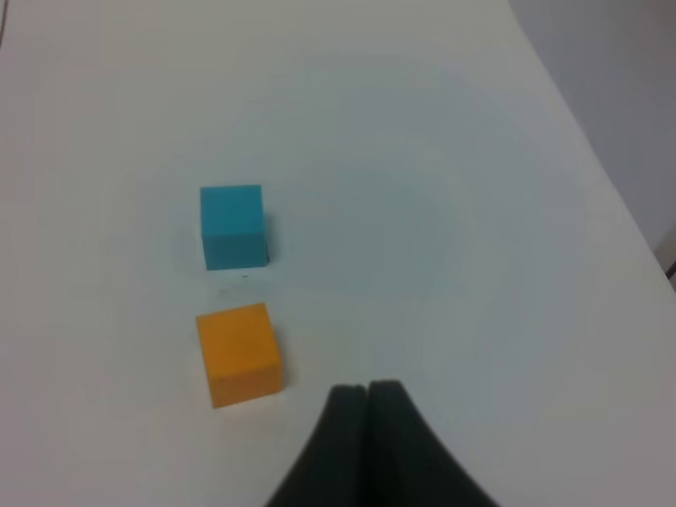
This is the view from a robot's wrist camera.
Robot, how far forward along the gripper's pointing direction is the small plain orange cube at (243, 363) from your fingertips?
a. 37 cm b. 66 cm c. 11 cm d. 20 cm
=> d
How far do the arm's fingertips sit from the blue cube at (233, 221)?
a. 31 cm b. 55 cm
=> a
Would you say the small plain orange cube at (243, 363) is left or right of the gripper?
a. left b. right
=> a
